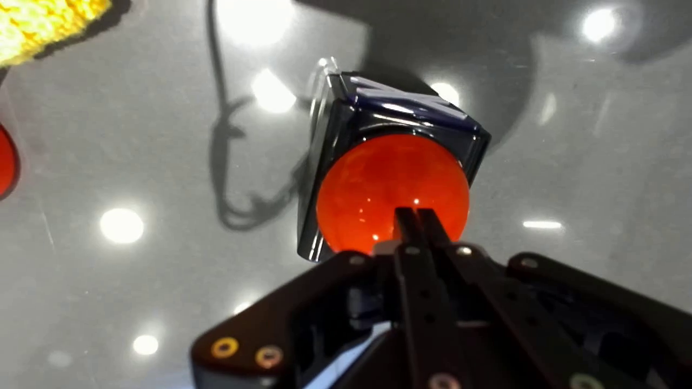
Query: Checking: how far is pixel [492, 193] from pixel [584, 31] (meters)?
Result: 0.136 meters.
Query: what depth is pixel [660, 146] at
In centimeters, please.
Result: 33.4 centimeters.
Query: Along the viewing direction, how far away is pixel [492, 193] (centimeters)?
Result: 34.1 centimeters.
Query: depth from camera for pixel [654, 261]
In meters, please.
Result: 0.395 meters.
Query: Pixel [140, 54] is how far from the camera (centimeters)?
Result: 26.4 centimeters.
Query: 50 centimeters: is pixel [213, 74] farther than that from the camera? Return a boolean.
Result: False
